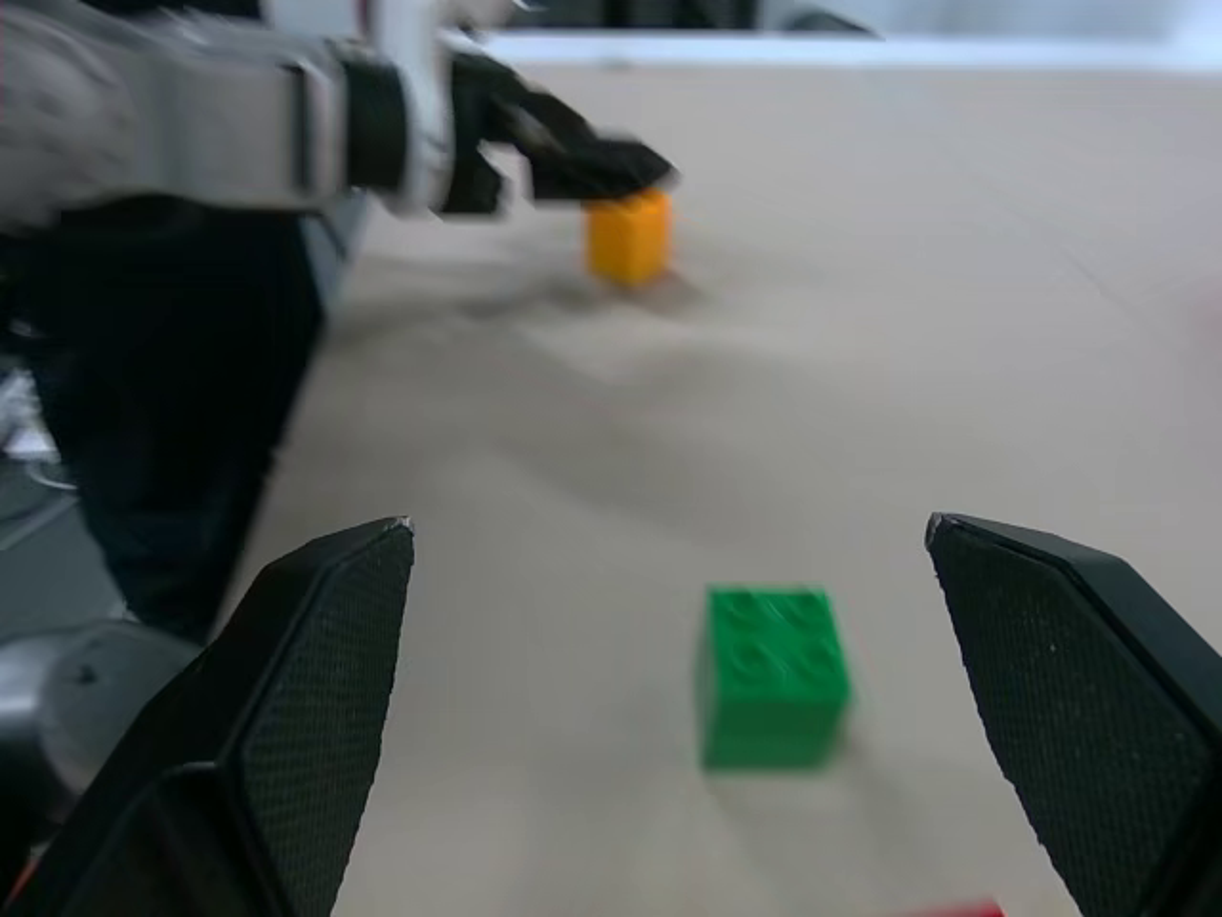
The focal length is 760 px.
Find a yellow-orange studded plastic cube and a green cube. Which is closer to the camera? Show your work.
Yellow-orange studded plastic cube: at (625, 230), depth ≈ 35.8 cm
Green cube: at (774, 692), depth ≈ 16.9 cm
Comparison: 16.9 < 35.8
Answer: green cube
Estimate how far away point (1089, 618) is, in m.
0.070
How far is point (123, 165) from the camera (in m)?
0.249
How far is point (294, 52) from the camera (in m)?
0.265
